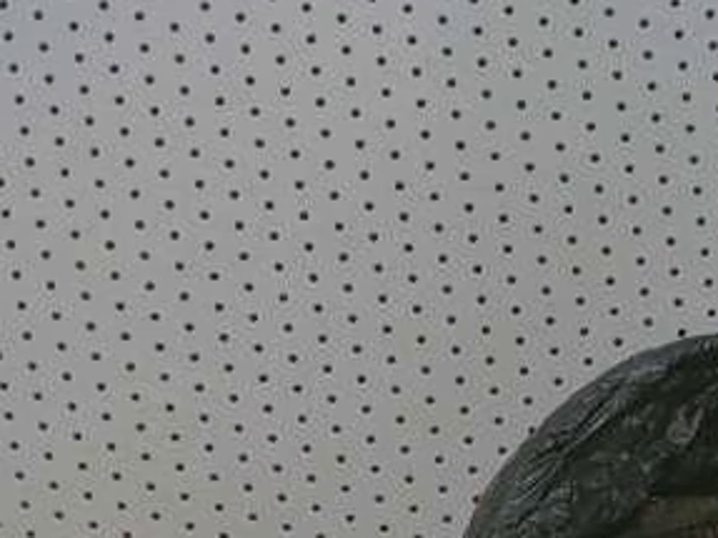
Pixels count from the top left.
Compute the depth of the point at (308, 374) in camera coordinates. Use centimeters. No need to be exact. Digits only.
52

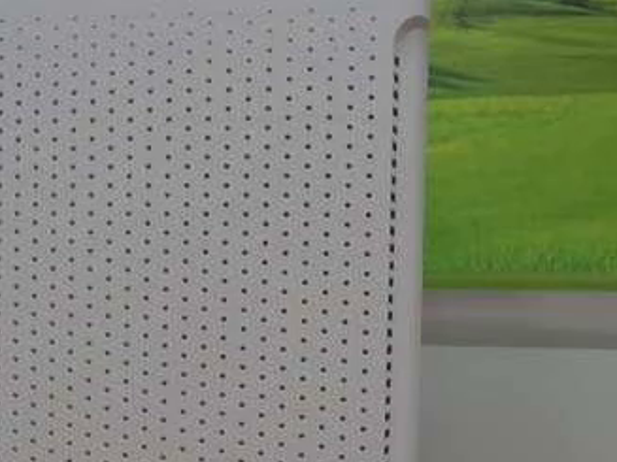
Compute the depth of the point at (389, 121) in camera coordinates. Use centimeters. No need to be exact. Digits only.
62

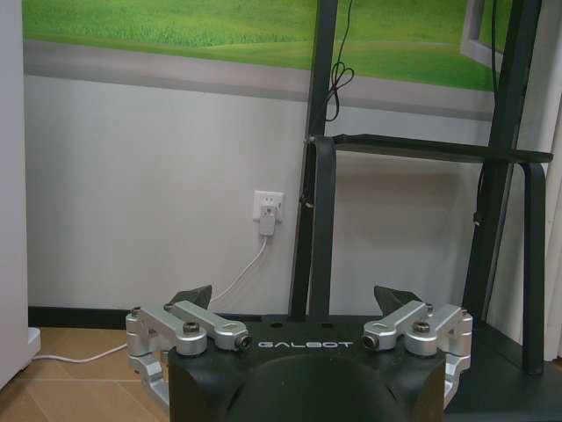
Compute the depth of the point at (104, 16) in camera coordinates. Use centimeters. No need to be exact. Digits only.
87

